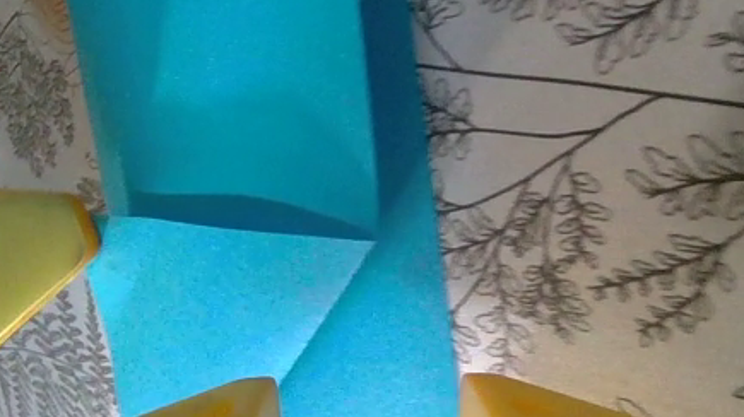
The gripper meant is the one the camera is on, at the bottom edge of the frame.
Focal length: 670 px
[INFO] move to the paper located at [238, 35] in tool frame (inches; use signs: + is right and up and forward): -0.9, 1.6, 1.9
